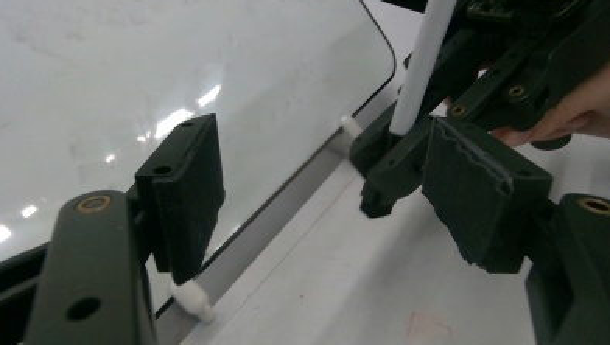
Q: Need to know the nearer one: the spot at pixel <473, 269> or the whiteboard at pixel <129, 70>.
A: The whiteboard at pixel <129, 70>.
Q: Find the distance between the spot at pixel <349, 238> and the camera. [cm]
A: 24 cm.
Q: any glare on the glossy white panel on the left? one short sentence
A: Yes, there are several bright light reflections on it.
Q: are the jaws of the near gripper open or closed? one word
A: Open
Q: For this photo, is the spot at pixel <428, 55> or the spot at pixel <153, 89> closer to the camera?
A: The spot at pixel <428, 55>.
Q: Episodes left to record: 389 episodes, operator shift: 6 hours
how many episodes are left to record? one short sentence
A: There are 389 episodes left to record.
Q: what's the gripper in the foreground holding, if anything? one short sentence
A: It isn't holding anything.
